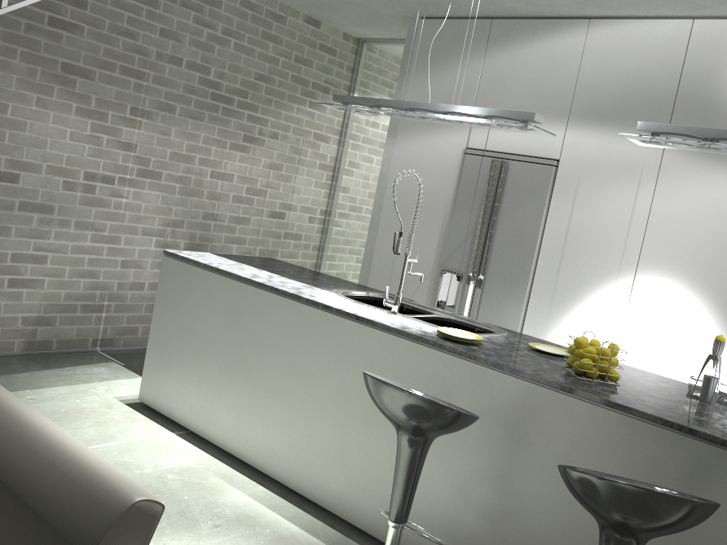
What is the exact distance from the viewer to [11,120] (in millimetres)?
4690

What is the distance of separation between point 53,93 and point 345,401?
3013 mm

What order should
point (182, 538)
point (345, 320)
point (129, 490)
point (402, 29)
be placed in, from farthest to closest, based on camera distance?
point (402, 29) → point (345, 320) → point (182, 538) → point (129, 490)

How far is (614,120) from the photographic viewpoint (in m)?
4.62

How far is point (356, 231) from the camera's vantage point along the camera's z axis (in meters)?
6.82

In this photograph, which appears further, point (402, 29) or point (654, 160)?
point (402, 29)

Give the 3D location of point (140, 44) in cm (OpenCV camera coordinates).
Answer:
(-161, -165, 524)

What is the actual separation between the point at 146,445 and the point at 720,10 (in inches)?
161

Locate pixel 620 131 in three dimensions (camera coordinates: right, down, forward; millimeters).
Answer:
(1653, -906, 4589)

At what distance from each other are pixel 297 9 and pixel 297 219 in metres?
1.87

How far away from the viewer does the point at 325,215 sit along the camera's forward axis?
7081 millimetres

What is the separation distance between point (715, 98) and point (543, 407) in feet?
8.27

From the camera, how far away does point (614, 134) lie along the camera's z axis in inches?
182

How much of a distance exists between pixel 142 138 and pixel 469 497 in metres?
3.72

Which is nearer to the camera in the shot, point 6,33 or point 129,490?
point 129,490

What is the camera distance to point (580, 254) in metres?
4.73

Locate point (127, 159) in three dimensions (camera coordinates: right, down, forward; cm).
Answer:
(-174, -84, 536)

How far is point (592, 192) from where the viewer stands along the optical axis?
470 centimetres

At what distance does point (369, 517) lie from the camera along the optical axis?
336 cm

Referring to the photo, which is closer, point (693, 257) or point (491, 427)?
point (491, 427)

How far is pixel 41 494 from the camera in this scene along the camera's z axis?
1916 millimetres

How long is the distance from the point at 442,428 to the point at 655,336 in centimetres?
242

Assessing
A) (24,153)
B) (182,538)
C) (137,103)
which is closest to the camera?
(182,538)
